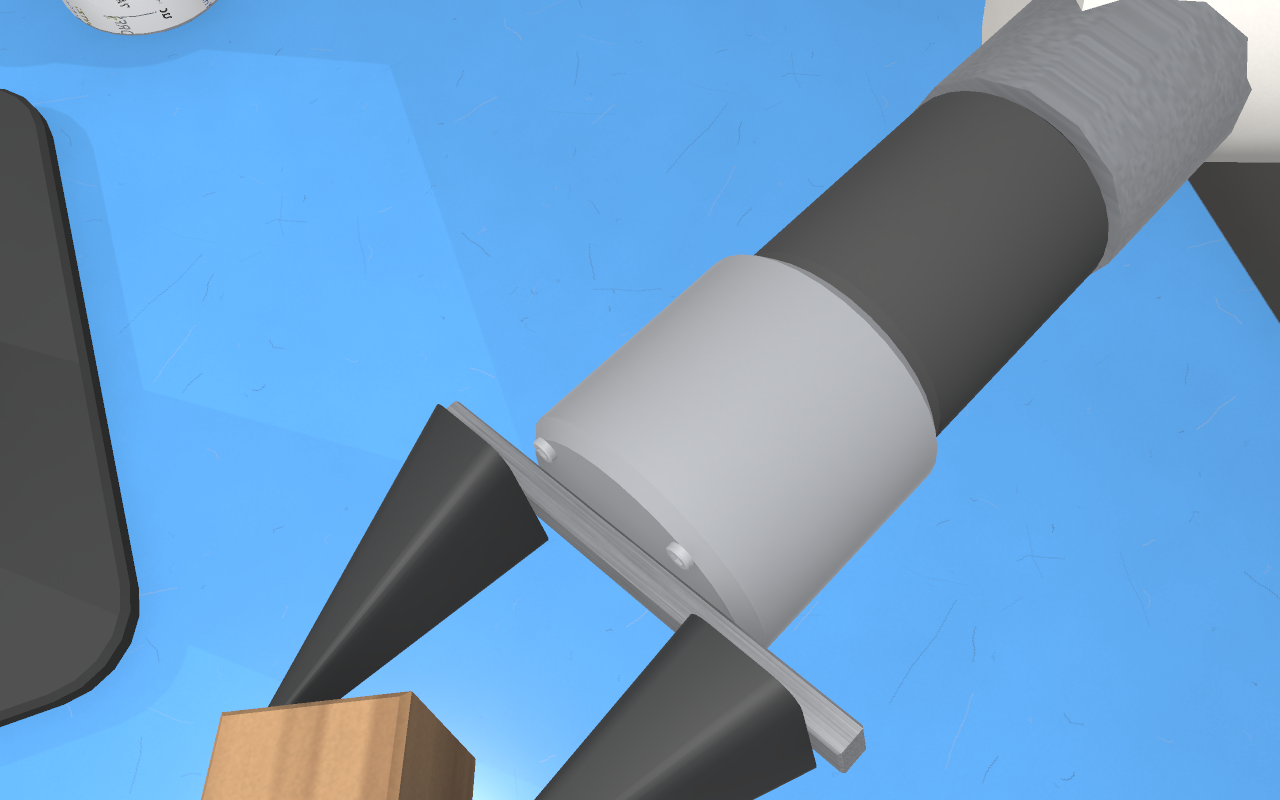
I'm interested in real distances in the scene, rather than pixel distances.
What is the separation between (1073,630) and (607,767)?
0.200m

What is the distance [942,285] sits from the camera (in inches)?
7.47

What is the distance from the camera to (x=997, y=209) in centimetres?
19.6

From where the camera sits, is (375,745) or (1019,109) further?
(1019,109)

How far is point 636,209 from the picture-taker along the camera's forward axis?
363mm

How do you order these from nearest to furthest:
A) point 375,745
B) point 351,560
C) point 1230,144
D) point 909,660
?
point 375,745 → point 351,560 → point 1230,144 → point 909,660

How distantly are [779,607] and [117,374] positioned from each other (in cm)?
25.4

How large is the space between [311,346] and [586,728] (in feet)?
0.488

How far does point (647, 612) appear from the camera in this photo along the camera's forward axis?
12.24 inches

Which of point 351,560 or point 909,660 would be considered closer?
point 351,560

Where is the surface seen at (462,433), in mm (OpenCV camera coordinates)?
(-33, 6, 197)

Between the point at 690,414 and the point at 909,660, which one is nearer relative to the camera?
the point at 690,414

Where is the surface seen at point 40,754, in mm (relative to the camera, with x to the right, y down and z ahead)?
(-166, 98, 296)

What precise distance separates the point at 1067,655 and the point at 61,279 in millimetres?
329

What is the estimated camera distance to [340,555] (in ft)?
1.041

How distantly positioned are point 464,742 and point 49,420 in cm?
16.0

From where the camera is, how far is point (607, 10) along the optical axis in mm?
396

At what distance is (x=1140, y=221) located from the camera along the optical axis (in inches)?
8.67

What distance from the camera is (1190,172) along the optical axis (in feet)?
0.749

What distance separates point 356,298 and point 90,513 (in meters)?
0.102

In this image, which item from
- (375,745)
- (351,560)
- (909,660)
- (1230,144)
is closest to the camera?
(375,745)

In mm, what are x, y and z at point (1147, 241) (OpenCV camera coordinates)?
(170, -53, 358)

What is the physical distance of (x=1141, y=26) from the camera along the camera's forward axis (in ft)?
0.700
